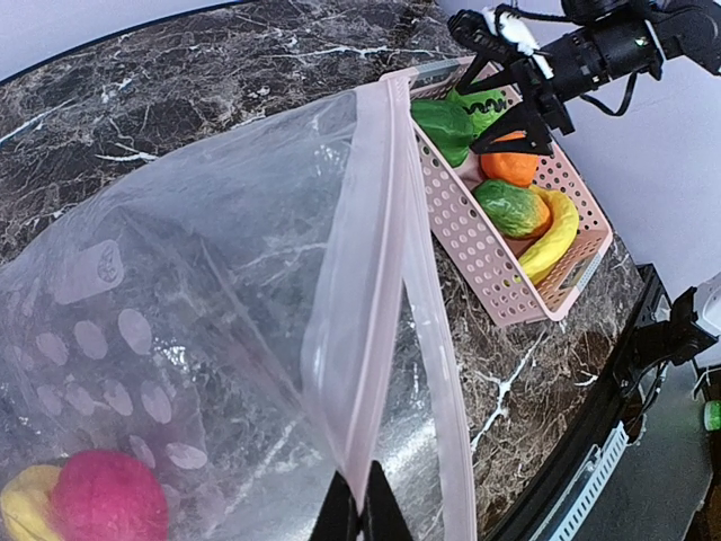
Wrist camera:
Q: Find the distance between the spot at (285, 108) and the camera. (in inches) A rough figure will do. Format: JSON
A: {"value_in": 16}
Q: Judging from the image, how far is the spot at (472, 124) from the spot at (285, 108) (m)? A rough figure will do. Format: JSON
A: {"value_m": 0.21}
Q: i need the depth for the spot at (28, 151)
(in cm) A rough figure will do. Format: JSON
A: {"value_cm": 28}
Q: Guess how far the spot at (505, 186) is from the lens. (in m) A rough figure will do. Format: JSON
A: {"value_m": 0.40}
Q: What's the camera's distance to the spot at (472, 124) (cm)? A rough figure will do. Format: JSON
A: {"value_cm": 40}
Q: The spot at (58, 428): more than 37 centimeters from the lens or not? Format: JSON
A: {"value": false}
